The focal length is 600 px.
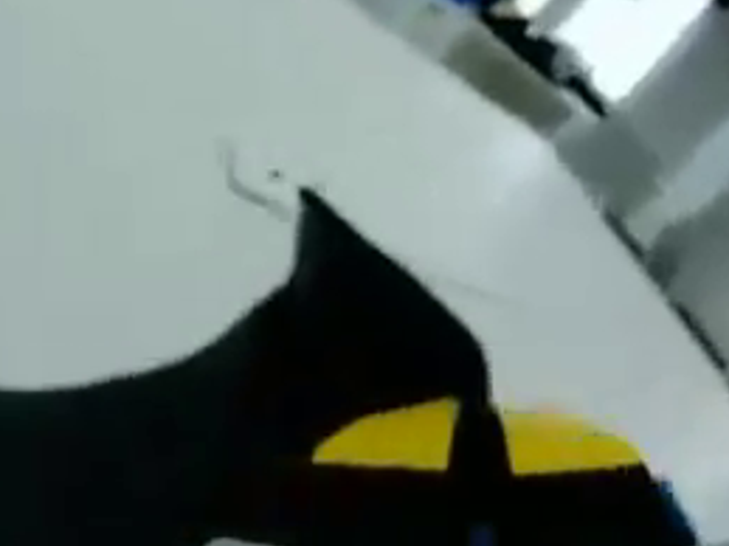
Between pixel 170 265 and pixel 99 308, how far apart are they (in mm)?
47

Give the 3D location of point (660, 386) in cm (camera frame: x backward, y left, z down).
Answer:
(-54.8, -29.1, 12.7)

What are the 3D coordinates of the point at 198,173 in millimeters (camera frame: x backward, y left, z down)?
(-305, 89, -49)

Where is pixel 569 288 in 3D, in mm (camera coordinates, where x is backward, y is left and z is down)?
(-588, -208, 20)

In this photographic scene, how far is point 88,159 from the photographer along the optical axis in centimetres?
24.9

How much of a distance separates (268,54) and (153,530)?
1.358 feet

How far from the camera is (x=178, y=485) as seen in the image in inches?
7.14

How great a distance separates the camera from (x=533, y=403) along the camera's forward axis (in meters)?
0.367

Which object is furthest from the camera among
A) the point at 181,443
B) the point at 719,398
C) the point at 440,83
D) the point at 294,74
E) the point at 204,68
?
the point at 440,83

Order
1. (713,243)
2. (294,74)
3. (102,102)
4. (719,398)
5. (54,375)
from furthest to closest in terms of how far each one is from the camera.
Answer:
(713,243), (719,398), (294,74), (102,102), (54,375)

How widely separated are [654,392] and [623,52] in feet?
16.451

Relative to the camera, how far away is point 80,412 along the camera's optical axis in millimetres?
172

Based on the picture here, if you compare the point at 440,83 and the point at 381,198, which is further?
the point at 440,83

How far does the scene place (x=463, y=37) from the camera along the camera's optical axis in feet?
7.491

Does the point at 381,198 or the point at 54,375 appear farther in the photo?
the point at 381,198

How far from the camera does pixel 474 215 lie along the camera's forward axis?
551mm

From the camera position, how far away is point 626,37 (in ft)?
15.319

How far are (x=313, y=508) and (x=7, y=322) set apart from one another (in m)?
0.143

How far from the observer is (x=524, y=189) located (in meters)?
0.758

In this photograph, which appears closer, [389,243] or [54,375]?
[54,375]

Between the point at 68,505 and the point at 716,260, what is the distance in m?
4.891

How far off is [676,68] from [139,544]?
470.2cm

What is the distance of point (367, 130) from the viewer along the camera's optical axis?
51.7 centimetres
